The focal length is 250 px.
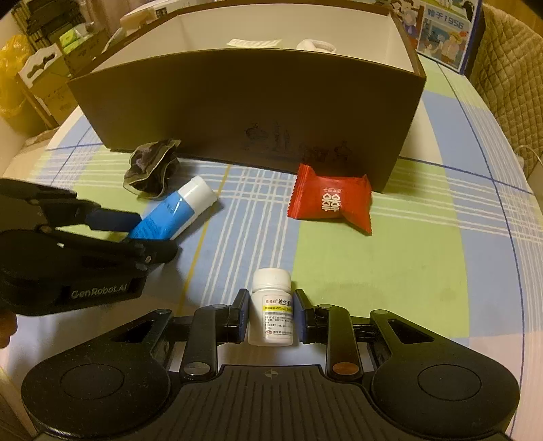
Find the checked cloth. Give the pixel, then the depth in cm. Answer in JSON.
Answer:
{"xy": [424, 257], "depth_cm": 17.7}

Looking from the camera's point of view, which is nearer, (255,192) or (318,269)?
(318,269)

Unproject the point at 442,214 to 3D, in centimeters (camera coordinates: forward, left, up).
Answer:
(19.4, -15.7, 1.9)

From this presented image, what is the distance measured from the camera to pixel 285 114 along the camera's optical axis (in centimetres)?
16.8

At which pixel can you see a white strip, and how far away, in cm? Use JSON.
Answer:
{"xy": [255, 42], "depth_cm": 30.2}

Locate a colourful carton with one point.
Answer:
(441, 30)

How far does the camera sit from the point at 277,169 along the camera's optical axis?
227 mm

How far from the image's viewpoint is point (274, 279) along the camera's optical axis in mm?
139

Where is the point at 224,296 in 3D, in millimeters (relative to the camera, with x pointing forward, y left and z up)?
(178, 33, -45)

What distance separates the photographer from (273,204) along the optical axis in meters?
0.21

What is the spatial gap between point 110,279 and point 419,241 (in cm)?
21.7

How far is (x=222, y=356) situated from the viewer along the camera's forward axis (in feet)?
0.51

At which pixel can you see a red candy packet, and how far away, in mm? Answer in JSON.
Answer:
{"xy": [331, 201], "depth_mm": 185}

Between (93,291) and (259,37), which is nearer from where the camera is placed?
(93,291)

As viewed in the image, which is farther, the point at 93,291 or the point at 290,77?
the point at 290,77

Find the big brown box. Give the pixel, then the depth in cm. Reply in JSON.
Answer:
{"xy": [244, 112], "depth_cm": 17.7}

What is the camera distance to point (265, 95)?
0.16 meters

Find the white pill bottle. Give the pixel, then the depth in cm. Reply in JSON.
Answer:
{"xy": [271, 305], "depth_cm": 13.1}

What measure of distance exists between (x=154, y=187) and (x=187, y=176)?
3.6 centimetres

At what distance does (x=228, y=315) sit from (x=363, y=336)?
0.06 metres

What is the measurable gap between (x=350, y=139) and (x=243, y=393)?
0.17m

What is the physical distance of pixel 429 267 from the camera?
17.3cm

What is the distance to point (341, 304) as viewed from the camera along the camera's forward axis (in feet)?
0.55
